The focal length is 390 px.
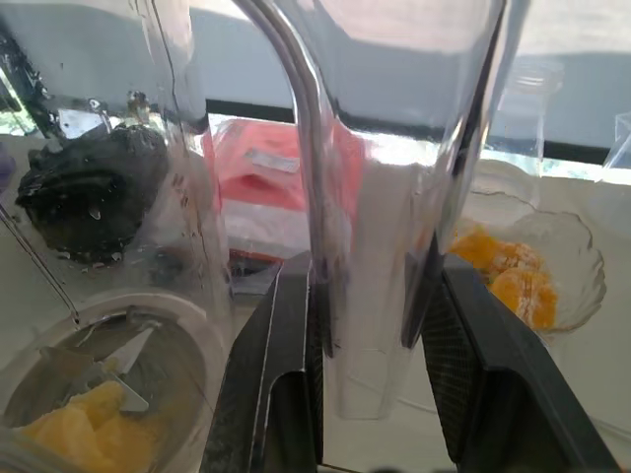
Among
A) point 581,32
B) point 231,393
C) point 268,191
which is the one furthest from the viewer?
point 581,32

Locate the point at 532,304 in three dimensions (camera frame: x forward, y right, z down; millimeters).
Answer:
(314, 181, 56)

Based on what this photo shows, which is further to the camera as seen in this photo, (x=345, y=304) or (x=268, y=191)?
(x=268, y=191)

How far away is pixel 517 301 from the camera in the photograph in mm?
314

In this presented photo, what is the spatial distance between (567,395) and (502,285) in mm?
299

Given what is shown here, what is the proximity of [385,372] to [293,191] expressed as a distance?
0.297 m

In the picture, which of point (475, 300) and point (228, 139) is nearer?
point (475, 300)

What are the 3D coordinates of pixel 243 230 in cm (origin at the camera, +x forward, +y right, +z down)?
(33.6, -5.8, -0.6)

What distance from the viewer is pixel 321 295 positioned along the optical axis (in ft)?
0.254

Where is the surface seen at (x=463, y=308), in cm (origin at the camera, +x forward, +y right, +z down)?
(6.8, 2.7, 1.3)

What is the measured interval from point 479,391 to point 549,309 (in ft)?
1.004

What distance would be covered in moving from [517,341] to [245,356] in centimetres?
4.4

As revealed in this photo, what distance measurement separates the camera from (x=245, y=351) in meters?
0.063

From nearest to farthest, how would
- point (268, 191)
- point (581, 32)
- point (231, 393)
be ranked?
1. point (231, 393)
2. point (268, 191)
3. point (581, 32)

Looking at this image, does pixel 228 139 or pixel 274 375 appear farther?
pixel 228 139

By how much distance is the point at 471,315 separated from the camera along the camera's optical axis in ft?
0.218

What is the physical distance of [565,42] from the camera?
0.519 metres

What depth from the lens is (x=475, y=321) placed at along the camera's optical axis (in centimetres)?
6.6

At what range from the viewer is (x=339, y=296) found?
0.076 metres

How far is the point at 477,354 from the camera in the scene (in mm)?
60

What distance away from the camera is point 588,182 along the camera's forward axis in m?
0.427

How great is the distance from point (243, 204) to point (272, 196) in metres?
0.030

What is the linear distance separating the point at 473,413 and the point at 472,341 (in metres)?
0.012
